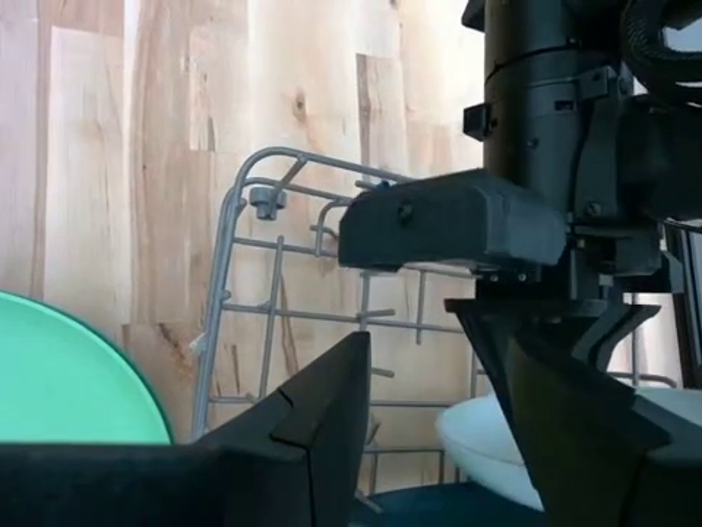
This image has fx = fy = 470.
the teal plate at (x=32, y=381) axial distance ahead of gripper: 143mm
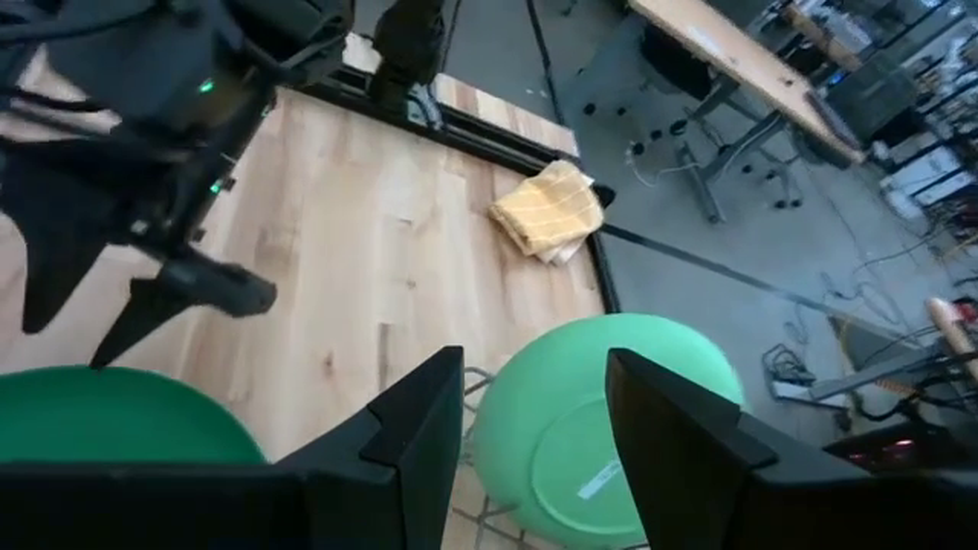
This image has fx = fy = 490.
the dark green plate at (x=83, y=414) axial distance ahead of gripper: 194mm
